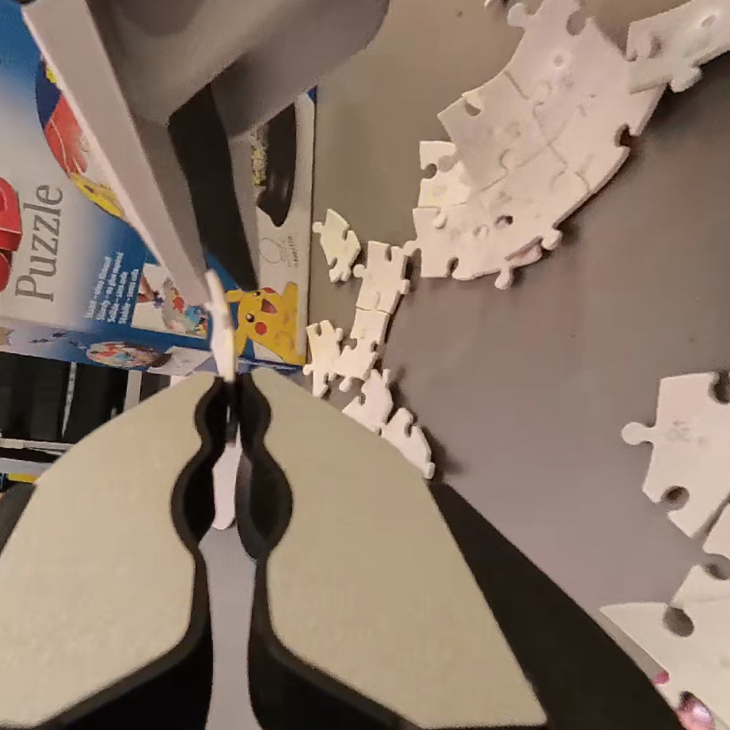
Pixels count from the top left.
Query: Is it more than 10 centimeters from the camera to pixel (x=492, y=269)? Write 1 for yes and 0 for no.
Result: 1
